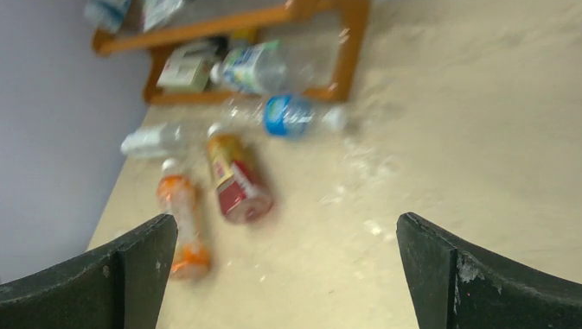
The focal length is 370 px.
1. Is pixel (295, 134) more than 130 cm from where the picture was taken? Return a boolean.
False
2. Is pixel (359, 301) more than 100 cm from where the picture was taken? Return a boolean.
False
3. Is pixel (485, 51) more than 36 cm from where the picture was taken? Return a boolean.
True
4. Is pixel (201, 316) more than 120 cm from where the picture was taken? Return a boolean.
False
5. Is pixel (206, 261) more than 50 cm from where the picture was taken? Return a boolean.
True
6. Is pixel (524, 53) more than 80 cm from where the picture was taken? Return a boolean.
False
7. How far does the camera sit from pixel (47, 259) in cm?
Looks like 78.6 cm.
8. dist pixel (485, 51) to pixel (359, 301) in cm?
Looks like 35.3 cm.
